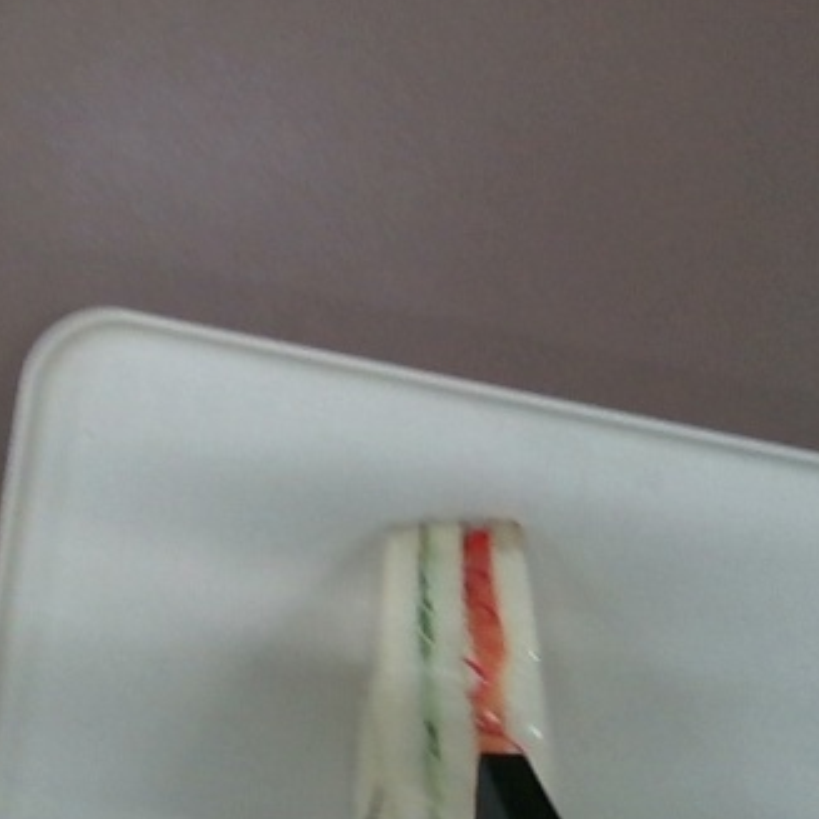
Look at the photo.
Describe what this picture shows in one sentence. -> A wrapped sandwich with green and red fillings sits on a white tray on a brownish-grey surface, with a dark gripper tip at the bottom edge.
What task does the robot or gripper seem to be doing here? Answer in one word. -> Grasping
Still short of the sandwich at <442, 717> after the jaws advance 0.2 m straight ahead? -> no
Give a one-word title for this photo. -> Sandwich
